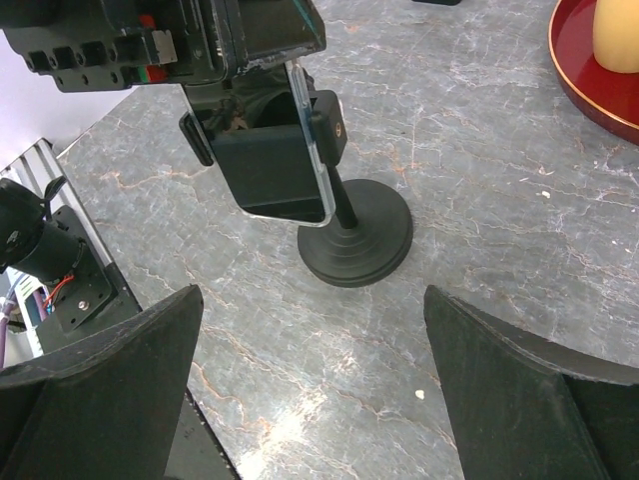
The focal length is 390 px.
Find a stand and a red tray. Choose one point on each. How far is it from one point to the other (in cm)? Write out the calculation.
Stand: pixel (364, 242), depth ~ 35.5 cm
Red tray: pixel (606, 95), depth ~ 36.1 cm
Offset in the image plane ~ 26.6 cm
Depth offset = 36.1 - 35.5 = 0.6 cm
Straight-line distance = sqrt(offset in the image plane**2 + depth offset**2) = sqrt(26.6**2 + 0.6**2) = 26.6 cm
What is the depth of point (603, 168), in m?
0.333
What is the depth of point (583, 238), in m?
0.313
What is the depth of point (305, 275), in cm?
37.9
